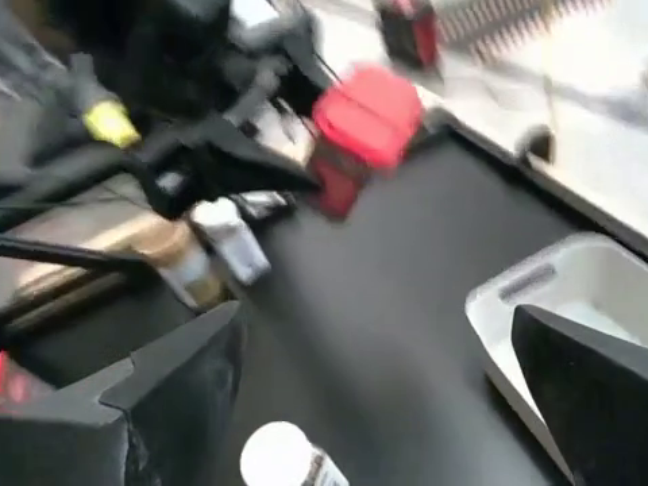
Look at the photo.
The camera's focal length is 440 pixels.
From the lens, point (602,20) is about 88.0 centimeters away.
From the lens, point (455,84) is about 85.1 centimeters away.
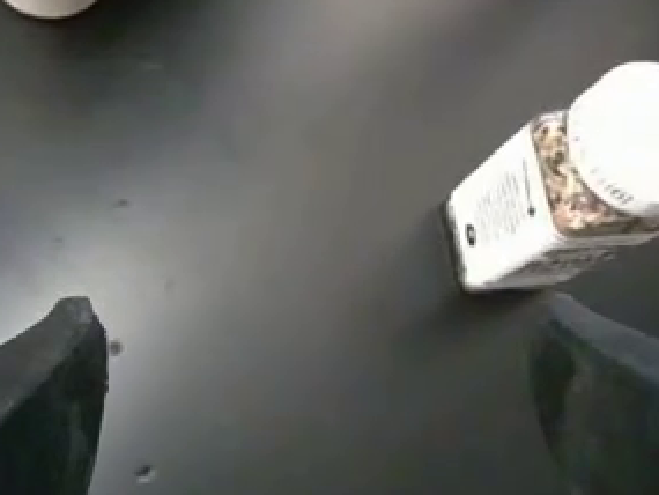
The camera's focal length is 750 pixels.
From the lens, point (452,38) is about 34.5 centimeters away.
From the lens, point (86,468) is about 9.3 centimeters away.
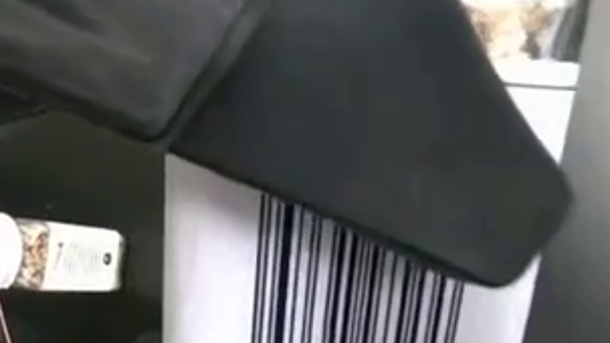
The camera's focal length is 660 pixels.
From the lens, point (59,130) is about 52.3 centimeters away.
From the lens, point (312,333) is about 8.3 centimeters away.
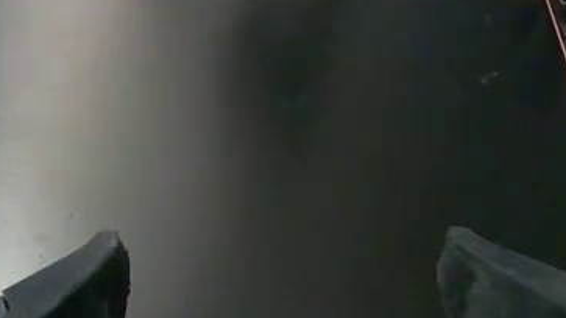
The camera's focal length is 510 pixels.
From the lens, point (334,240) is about 28.2 centimeters away.
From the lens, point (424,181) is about 31.7 centimeters away.
